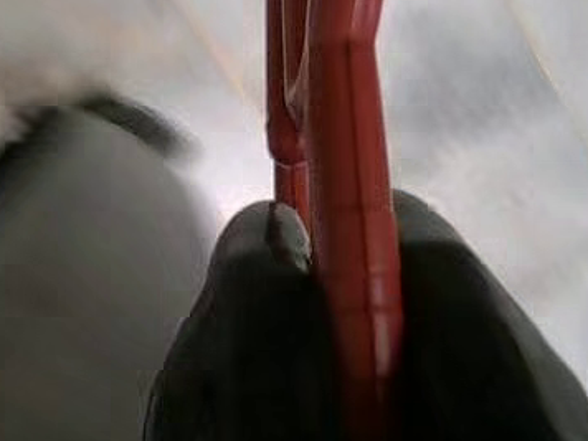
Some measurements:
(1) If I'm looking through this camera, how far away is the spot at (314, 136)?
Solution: Approx. 6.3 centimetres.
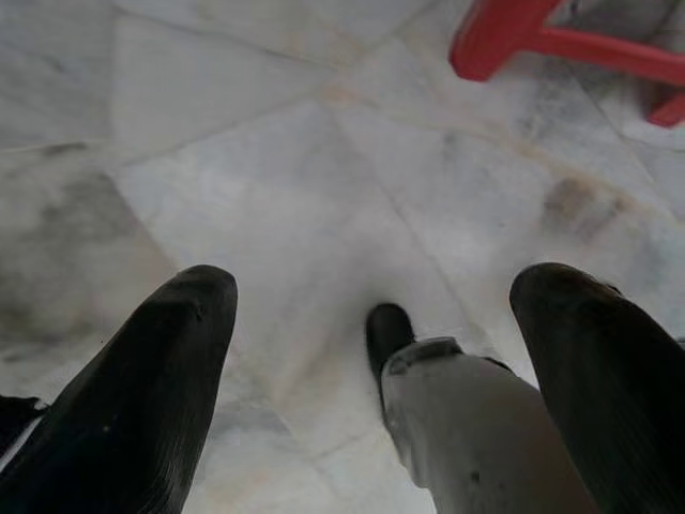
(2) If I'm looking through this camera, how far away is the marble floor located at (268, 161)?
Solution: Approx. 62.6 centimetres.
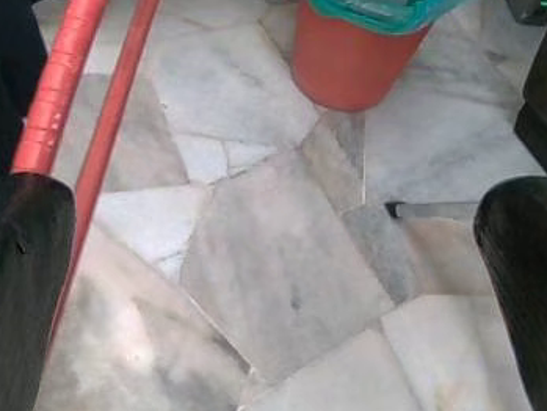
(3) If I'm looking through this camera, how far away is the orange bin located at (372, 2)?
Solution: Approx. 91.7 centimetres.
